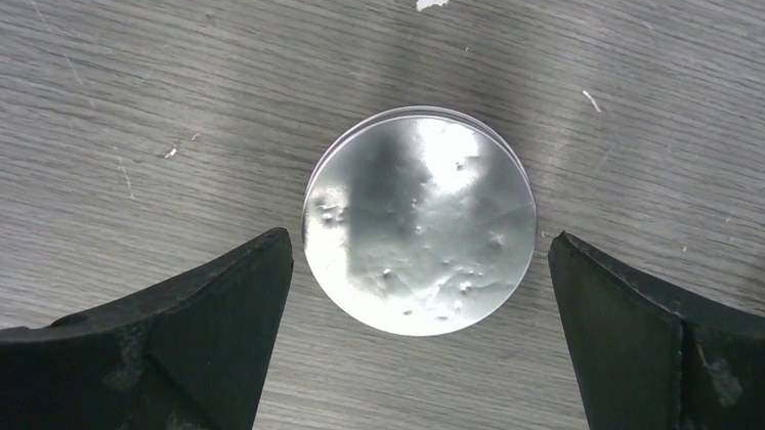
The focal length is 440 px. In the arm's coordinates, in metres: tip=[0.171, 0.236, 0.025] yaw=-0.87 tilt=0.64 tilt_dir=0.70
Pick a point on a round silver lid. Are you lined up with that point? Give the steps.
Round silver lid: at (420, 222)
Going straight down, the gripper lands at: (419, 243)
Error right in the image ≈ 0.000 m
Error up in the image ≈ 0.011 m
Image right, in the arm's axes = (cos(yaw), sin(yaw)) = (cos(-0.87), sin(-0.87)) = (0.645, -0.764)
Image up, in the arm's axes = (-sin(yaw), cos(yaw)) = (0.764, 0.645)
Move = error right × image right + error up × image up = 0.000 × (0.645, -0.764) + 0.011 × (0.764, 0.645) = (0.008, 0.007) m
Target = tip + move = (0.171, 0.236) + (0.008, 0.007) = (0.179, 0.243) m
Length of the move = √(0.008² + 0.007²) = 0.011 m
Lined up (within 0.02 m)? 0.011 < 0.02, so yes
